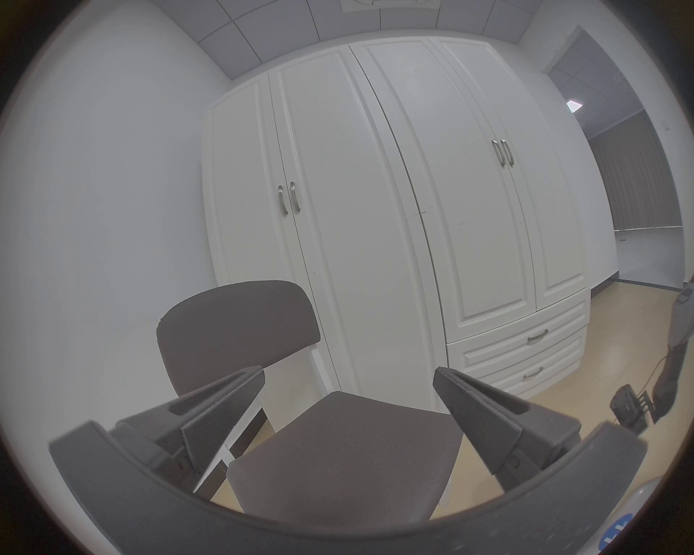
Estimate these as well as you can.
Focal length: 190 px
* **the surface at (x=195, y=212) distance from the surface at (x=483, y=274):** 51.1 in
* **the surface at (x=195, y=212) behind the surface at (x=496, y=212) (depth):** 10.5 in
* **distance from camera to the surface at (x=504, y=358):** 21.3 in
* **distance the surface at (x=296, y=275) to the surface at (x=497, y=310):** 27.9 in
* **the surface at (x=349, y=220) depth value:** 22.7 in
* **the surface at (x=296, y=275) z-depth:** 24.3 in
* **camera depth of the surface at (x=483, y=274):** 21.1 in
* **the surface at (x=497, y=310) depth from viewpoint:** 21.2 in
